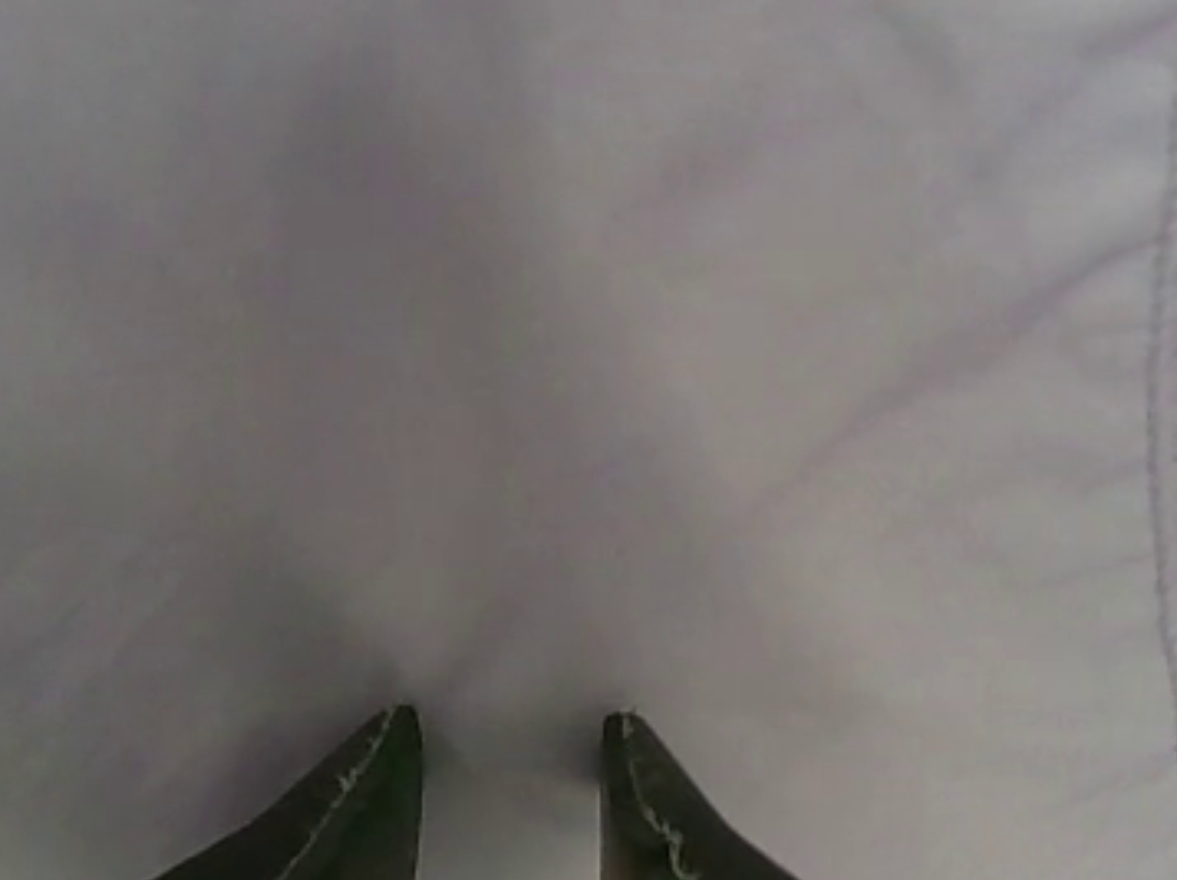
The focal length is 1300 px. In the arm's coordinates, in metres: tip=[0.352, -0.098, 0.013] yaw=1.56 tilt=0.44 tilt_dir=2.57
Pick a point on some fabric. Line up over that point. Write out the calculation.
Fabric: at (489, 205)
Where the gripper would land: (496, 719)
Error right in the image ≈ 0.000 m
Error up in the image ≈ 0.059 m
Image right, in the arm's axes = (cos(yaw), sin(yaw)) = (cos(1.56), sin(1.56)) = (0.011, 1.000)
Image up, in the arm's axes = (-sin(yaw), cos(yaw)) = (-1.000, 0.011)
Move = error right × image right + error up × image up = 0.000 × (0.011, 1.000) + 0.059 × (-1.000, 0.011) = (-0.059, 0.001) m
Goal = tip + move = (0.352, -0.098) + (-0.059, 0.001) = (0.293, -0.097) m
Length of the move = √((-0.059)² + 0.001²) = 0.059 m
Lined up before moving (within 0.02 m)? 0.059 ≥ 0.02, so no
